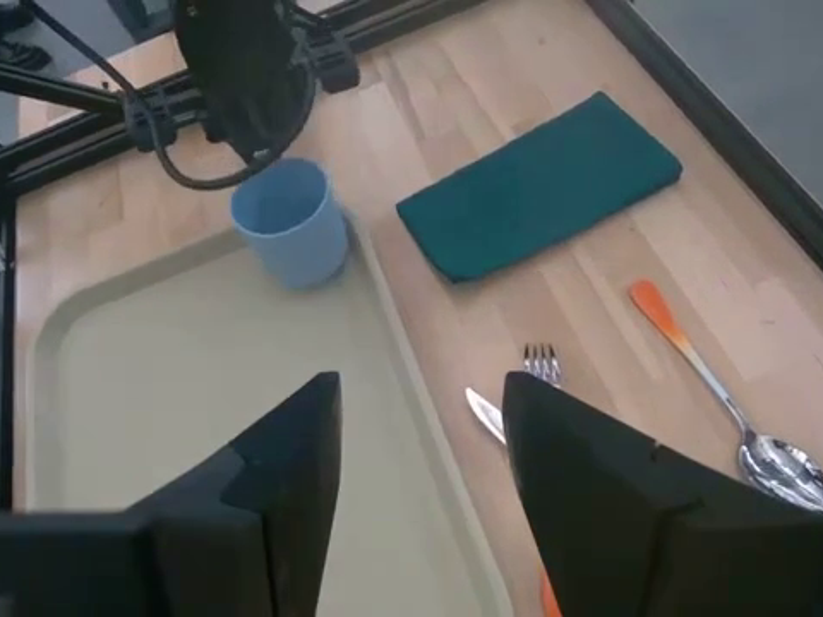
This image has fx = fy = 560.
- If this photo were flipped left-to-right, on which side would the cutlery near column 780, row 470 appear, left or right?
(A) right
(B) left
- (B) left
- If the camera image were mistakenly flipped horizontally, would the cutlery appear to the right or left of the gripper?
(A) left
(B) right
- (A) left
